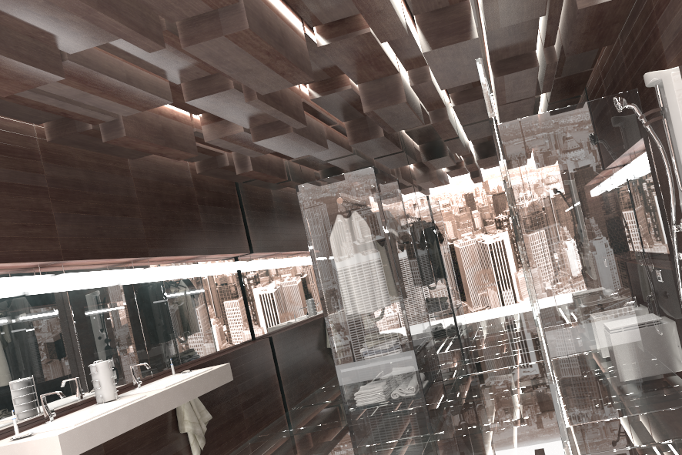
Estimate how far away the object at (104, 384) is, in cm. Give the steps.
Opposite edges: (100, 360), (109, 401)
Physical size ~ 26.5 cm
Apparent size = sqrt((109 - 100)**2 + (401 - 360)**2) = 42 px
Focal length ~ 680 px
Distance = focal length * physical size / apparent size = 680 * 26.5 / 42 = 429.0 cm
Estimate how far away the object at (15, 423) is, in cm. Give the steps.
Opposite edges: (13, 413), (17, 437)
Physical size ~ 12.8 cm
Apparent size = sqrt((17 - 13)**2 + (437 - 413)**2) = 24 px
Distance = focal length * physical size / apparent size = 680 * 12.8 / 24 = 362.7 cm
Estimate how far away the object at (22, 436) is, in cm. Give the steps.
Opposite edges: (11, 438), (33, 432)
Physical size ~ 11.3 cm
Apparent size = sqrt((33 - 11)**2 + (438 - 432)**2) = 23 px
Distance = focal length * physical size / apparent size = 680 * 11.3 / 23 = 334.1 cm
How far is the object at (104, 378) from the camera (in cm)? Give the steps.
Opposite edges: (100, 360), (108, 401)
Physical size ~ 26.3 cm
Apparent size = sqrt((108 - 100)**2 + (401 - 360)**2) = 42 px
Distance = focal length * physical size / apparent size = 680 * 26.3 / 42 = 425.8 cm
